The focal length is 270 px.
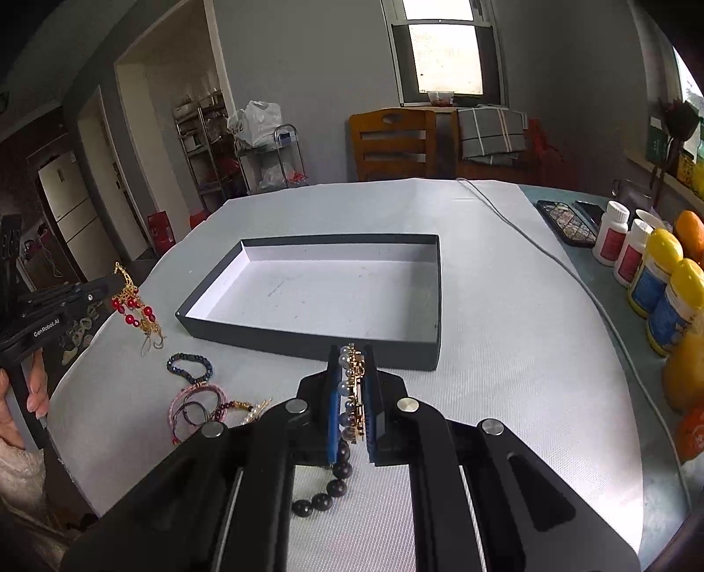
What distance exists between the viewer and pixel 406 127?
1047 millimetres

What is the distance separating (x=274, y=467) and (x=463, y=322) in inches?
9.70

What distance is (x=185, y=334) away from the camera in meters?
0.308

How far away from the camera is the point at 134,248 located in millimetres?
2526

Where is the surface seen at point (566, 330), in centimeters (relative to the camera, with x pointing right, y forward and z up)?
(23.1, 21.6, -4.4)

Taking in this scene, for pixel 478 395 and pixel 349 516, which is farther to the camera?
pixel 478 395

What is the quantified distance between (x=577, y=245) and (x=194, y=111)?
8.952ft

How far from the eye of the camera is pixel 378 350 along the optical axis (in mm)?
215

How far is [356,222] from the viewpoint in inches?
18.18

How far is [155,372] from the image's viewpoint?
0.264 metres

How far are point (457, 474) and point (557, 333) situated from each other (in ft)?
0.845

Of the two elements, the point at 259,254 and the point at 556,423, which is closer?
the point at 556,423

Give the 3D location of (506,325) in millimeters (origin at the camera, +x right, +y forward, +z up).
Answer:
(161, 242, -37)

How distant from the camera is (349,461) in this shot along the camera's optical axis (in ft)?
0.566

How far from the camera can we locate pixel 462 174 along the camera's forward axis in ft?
3.390

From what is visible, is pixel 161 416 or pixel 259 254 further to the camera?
pixel 259 254

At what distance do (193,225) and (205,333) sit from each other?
2403mm

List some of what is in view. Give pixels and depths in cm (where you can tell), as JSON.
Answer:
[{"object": "box", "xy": [308, 337], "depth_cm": 22.5}, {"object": "pearl bracelet", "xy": [351, 396]}, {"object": "gold-and-red necklace", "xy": [134, 304]}]
